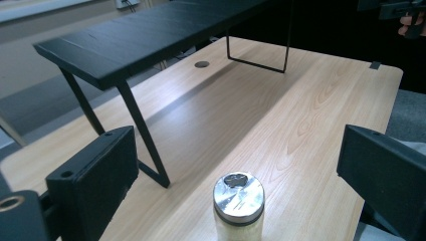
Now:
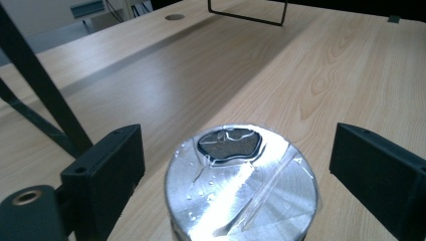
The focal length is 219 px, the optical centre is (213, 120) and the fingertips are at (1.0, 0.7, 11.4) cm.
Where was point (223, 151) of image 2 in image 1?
[233, 183]
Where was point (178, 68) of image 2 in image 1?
[206, 114]
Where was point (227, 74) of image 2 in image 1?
[240, 118]
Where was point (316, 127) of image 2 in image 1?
[296, 159]
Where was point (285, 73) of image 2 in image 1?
[281, 118]
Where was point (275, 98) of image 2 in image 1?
[272, 138]
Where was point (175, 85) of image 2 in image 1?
[204, 128]
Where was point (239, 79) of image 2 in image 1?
[249, 123]
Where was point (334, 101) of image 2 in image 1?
[311, 141]
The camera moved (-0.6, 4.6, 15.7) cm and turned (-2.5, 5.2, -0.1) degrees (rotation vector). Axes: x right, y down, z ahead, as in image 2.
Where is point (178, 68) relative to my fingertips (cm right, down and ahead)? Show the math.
Same point in image 1: (206, 114)
Lens distortion: small
Without the rotation = (206, 114) rotated by (2.5, -5.2, 0.1) degrees = (186, 104)
Parallax in y = 104 - 68 = 36 px
Pixels from centre = 104 - 120 = -16 px
Depth = (focal length * move down - pixels from centre * move ahead) / parallax = (219 * 4.6 - (-16) * 15.7) / 36 = (1007.4 - (-251.2)) / 36 = 1258.6 / 36 = 35.0 cm
Right of the camera = (x - centre x) * depth / focal length = (178 - 213) * 35.0 / 219 = -5.6 cm
Down from the camera = (y - centre y) * depth / focal length = (68 - 120) * 35.0 / 219 = -8.3 cm
From the fingertips = (right, down, depth) - fingertips = (-5.6, -8.3, 35.0) - (1.0, 0.7, 11.4) = (-6.6, -9.0, 23.6) cm
Is that point where the fingertips would close? no
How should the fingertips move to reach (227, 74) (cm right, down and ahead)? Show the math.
Same point in image 1: (240, 118)
Lens distortion: small
Without the rotation = (240, 118) rotated by (2.5, -5.2, 0.1) degrees = (220, 109)
Parallax in y = 109 - 74 = 35 px
Pixels from centre = 109 - 120 = -11 px
Depth = (focal length * move down - pixels from centre * move ahead) / parallax = (219 * 4.6 - (-11) * 15.7) / 35 = (1007.4 - (-172.7)) / 35 = 1180.1 / 35 = 33.7 cm
Right of the camera = (x - centre x) * depth / focal length = (227 - 213) * 33.7 / 219 = 2.2 cm
Down from the camera = (y - centre y) * depth / focal length = (74 - 120) * 33.7 / 219 = -7.1 cm
From the fingertips = (right, down, depth) - fingertips = (2.2, -7.1, 33.7) - (1.0, 0.7, 11.4) = (1.2, -7.8, 22.3) cm
Is that point where the fingertips would close? no
